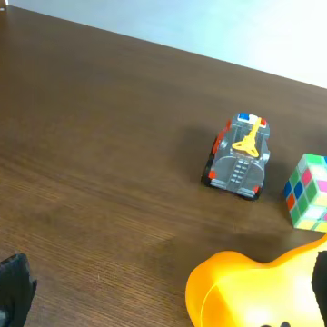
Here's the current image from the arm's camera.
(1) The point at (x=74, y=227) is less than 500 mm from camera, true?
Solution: Yes
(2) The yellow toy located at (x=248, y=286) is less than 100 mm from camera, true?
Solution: No
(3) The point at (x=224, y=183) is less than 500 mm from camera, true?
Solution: Yes
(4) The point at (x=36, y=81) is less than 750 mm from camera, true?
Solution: Yes
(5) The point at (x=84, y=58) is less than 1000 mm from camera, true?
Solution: Yes
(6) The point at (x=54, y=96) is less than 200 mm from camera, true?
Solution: No
